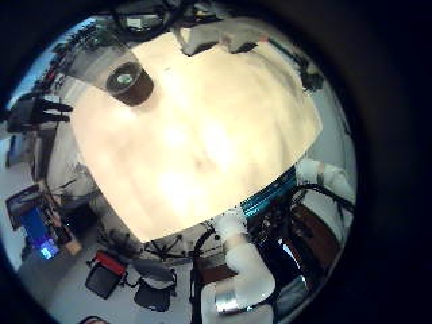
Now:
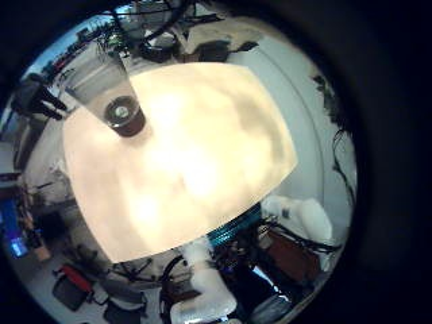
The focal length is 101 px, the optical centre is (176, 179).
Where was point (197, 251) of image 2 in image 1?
[231, 224]
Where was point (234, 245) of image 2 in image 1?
[266, 216]
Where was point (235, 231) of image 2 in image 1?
[270, 200]
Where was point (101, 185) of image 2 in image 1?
[119, 163]
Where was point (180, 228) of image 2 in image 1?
[210, 198]
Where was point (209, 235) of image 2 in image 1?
[243, 205]
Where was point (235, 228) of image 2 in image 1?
[270, 197]
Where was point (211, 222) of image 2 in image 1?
[244, 189]
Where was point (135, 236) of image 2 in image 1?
[162, 211]
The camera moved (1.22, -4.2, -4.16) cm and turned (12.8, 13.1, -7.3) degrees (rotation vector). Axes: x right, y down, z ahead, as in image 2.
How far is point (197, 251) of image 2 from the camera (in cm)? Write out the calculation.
Same point in image 1: (231, 224)
Lens distortion: too large to triangulate
Depth ≈ 33.2 cm
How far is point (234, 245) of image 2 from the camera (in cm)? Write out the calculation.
Same point in image 1: (266, 216)
Lens distortion: too large to triangulate
Depth ≈ 45.9 cm
